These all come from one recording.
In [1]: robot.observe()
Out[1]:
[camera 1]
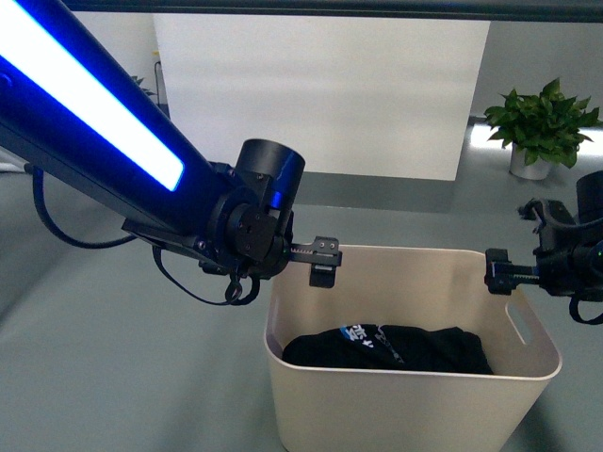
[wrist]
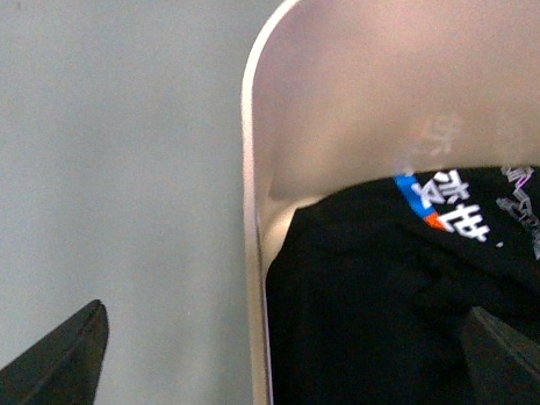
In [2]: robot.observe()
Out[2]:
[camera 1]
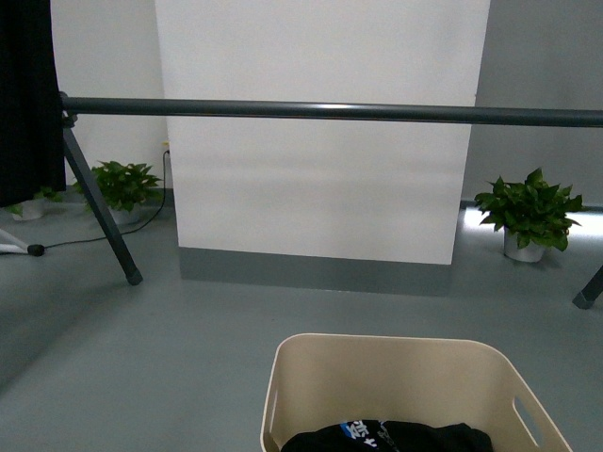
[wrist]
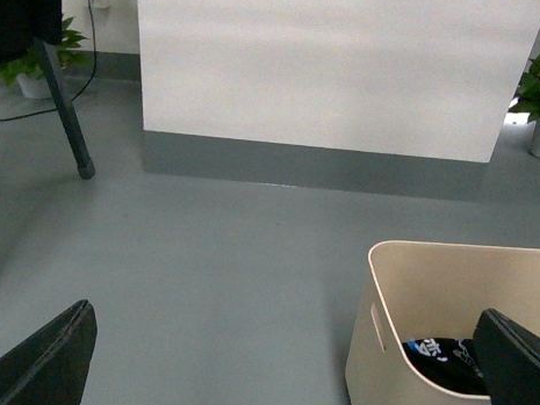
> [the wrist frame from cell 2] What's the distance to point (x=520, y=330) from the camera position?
9.0 cm
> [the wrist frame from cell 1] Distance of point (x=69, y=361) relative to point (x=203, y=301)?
27.6 cm
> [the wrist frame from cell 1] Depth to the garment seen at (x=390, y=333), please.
29.9 cm
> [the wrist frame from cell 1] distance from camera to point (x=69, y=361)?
7.7 cm
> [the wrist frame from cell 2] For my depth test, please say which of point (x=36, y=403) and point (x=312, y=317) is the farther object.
point (x=312, y=317)
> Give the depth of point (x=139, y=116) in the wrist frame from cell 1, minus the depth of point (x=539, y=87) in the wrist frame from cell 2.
-109.8 cm
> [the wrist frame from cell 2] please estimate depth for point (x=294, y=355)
74.8 cm
